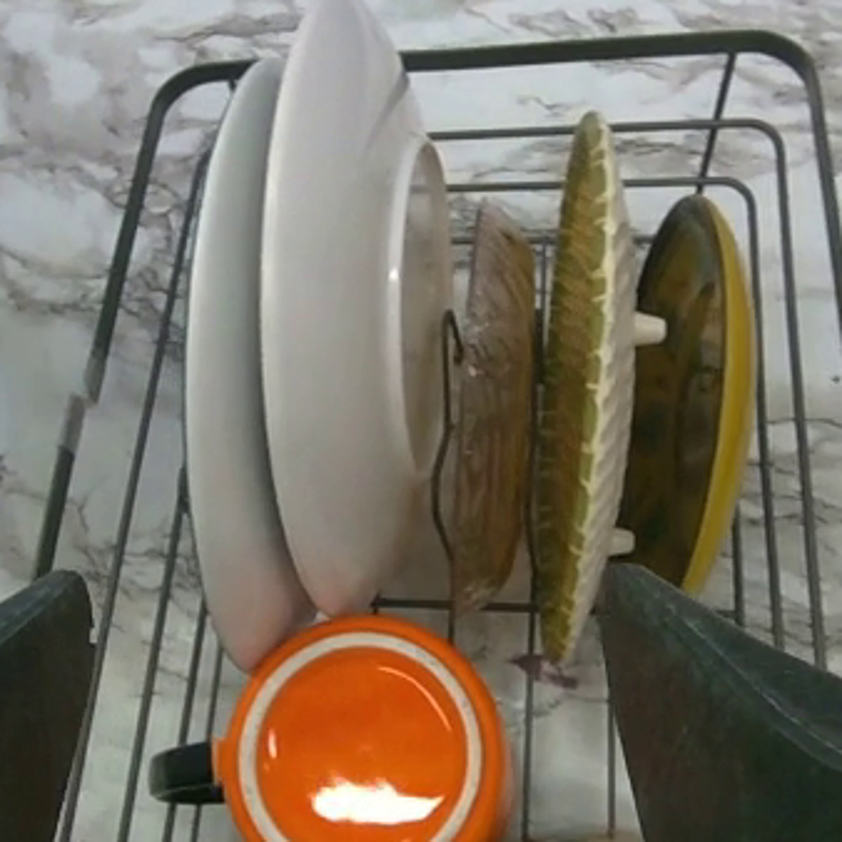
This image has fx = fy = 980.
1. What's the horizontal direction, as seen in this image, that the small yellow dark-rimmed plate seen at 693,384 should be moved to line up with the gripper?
left
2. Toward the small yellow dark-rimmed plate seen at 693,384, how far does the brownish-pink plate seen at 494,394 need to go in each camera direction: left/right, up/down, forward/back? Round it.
right 6 centimeters, then up 0 centimeters, then back 1 centimeter
